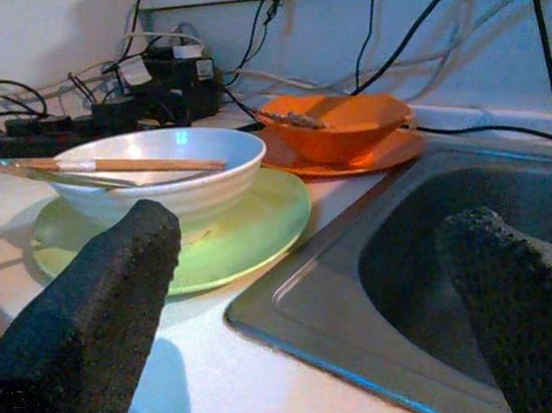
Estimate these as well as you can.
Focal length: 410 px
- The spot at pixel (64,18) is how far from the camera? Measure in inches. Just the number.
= 28.8
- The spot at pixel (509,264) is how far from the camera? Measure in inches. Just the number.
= 3.0
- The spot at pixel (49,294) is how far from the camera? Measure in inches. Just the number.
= 2.5
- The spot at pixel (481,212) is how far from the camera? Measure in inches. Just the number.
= 3.6
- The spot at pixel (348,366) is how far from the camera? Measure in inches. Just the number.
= 7.8
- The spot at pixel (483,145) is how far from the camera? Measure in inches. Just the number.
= 19.9
